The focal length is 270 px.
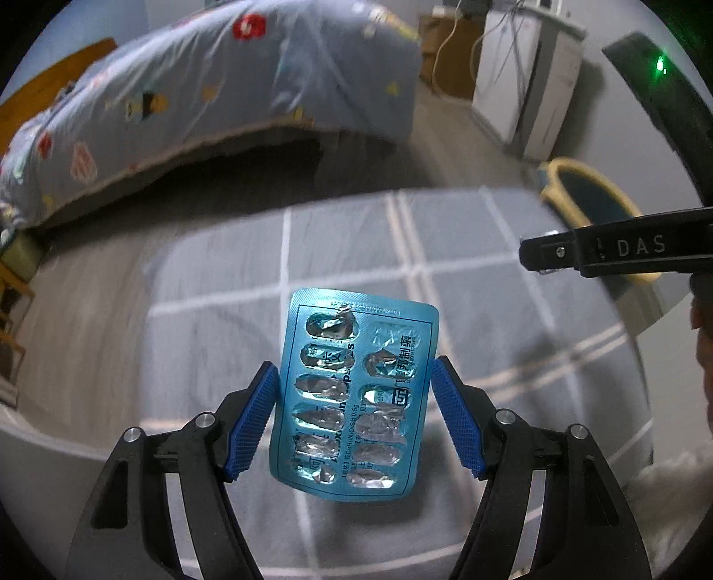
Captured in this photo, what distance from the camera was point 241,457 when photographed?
67mm

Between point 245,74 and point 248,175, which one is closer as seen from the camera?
point 245,74

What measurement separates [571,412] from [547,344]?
0.071 metres

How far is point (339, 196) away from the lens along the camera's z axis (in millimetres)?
654

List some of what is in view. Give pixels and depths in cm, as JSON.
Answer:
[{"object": "blister pack", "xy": [352, 397], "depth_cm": 10.8}, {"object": "bedspread", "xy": [201, 103], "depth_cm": 42.4}]

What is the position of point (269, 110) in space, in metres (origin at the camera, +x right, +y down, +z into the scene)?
(-0.184, -0.385, 0.460)

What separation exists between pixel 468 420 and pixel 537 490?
178mm

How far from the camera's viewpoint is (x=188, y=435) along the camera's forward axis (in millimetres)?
62

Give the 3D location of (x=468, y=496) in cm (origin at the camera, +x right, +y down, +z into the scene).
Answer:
(8.2, 14.9, 15.0)

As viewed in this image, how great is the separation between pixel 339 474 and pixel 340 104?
56.8 cm

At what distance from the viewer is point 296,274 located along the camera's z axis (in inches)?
10.01

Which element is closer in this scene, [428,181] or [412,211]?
[412,211]

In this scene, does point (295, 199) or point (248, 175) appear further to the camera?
point (248, 175)

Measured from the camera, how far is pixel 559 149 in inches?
30.17

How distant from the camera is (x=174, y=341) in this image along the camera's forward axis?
8.44 inches

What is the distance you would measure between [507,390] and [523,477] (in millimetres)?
172

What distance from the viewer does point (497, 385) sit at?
197mm

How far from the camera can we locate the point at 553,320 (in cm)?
22.3
